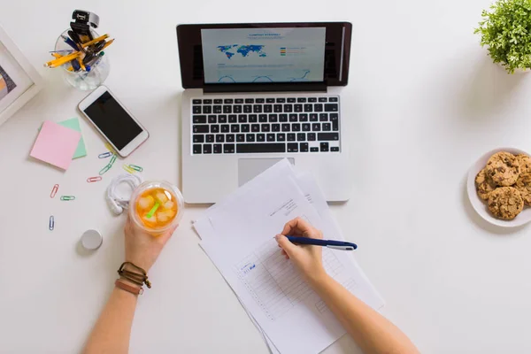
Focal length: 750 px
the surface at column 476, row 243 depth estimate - 1.4 m.
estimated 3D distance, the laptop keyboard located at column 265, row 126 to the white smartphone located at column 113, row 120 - 0.3 m.
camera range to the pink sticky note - 1.4 m.
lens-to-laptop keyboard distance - 1.4 m.
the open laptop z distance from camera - 1.4 m.
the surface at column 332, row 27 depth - 1.3 m.
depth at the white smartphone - 1.4 m.
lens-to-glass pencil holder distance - 1.4 m.
